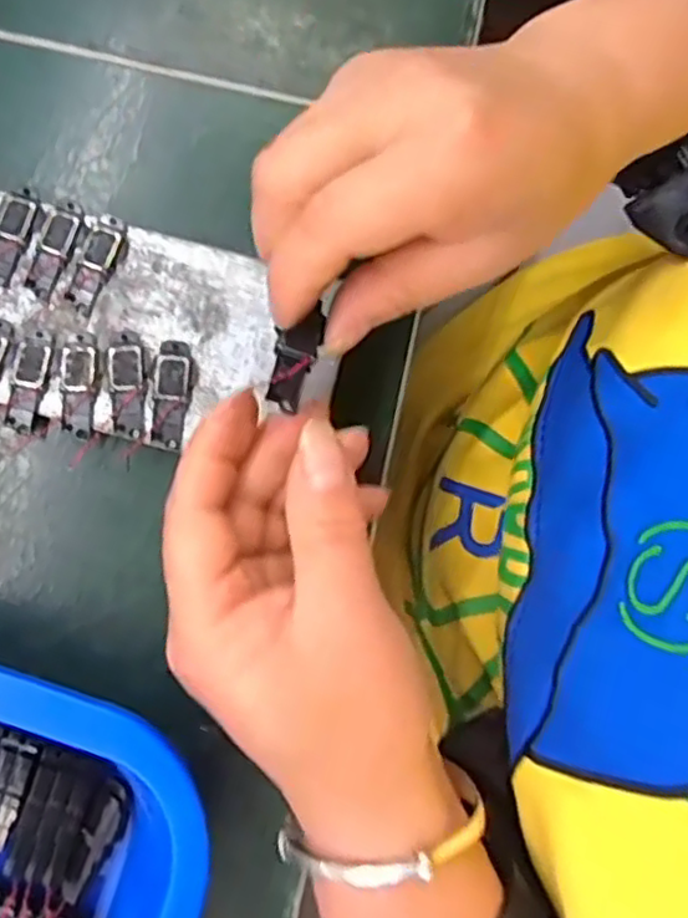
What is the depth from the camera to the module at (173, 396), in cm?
26.6
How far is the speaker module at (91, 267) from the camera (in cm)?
27.6
